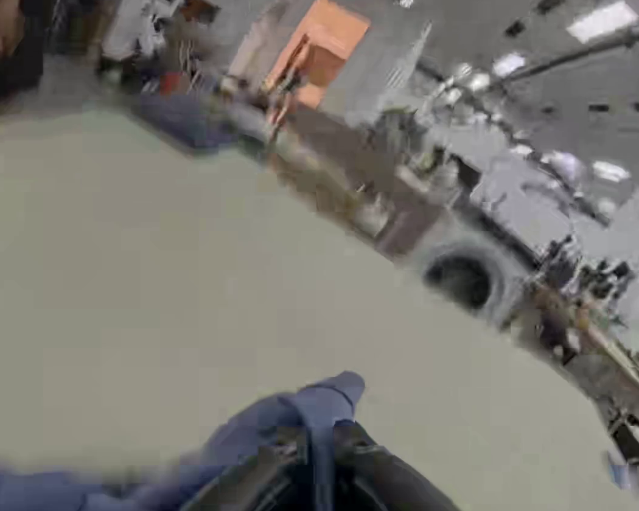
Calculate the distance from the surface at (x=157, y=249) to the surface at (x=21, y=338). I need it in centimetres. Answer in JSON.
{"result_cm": 23.8}
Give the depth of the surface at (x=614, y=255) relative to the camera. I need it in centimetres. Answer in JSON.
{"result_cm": 516.5}
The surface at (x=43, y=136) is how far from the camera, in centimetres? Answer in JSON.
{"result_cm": 48.2}
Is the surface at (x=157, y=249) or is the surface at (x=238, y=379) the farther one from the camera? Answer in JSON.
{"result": "surface at (x=157, y=249)"}
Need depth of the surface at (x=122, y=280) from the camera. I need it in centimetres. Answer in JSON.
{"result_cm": 38.0}
